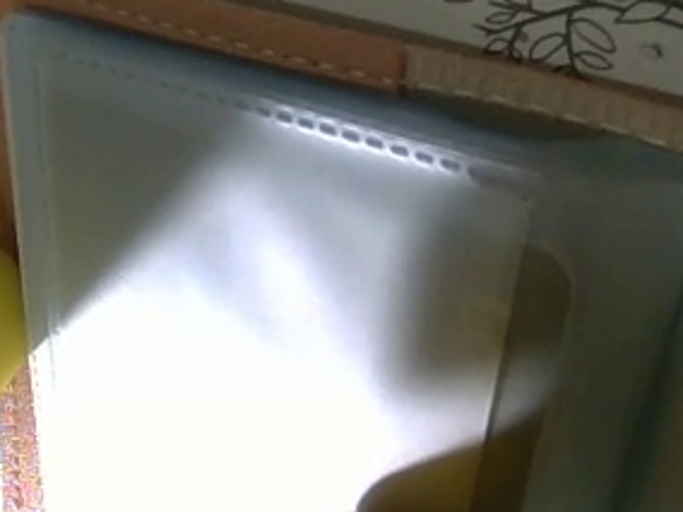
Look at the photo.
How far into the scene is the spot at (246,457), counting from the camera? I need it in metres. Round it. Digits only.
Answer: 0.11
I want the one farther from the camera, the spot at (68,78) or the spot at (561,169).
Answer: spot at (68,78)
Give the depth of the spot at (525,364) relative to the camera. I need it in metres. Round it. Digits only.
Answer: 0.08
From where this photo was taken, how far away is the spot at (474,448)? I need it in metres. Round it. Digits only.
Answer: 0.09
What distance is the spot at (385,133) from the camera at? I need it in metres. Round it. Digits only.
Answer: 0.08
